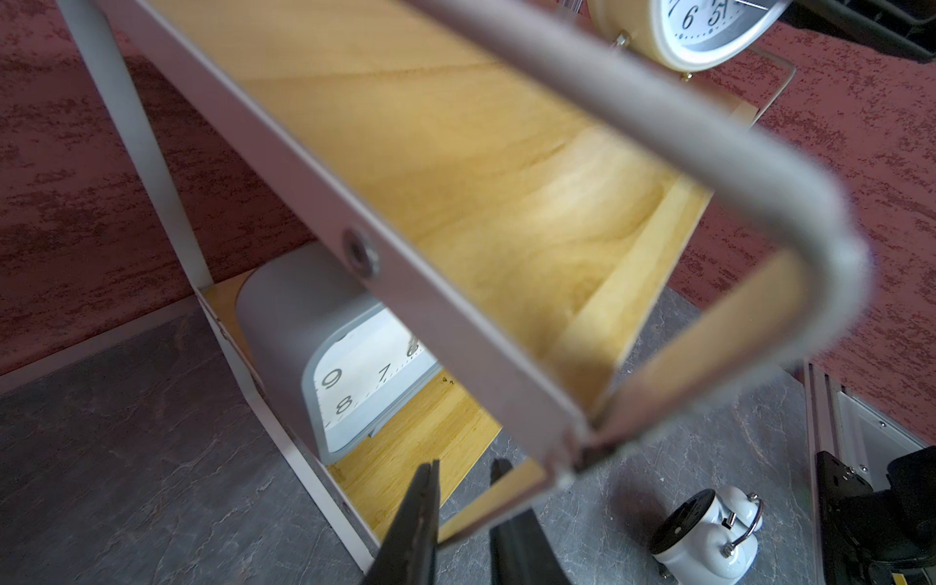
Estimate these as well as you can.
Input: Please give the horizontal and the vertical move that line up the jaws with the small white round twin-bell clock at pixel <690, 35>. Answer in mm. Reply in plain English.
Output: Relative to where the gripper currently aims, the small white round twin-bell clock at pixel <690, 35> lies 107 mm right and 119 mm up.
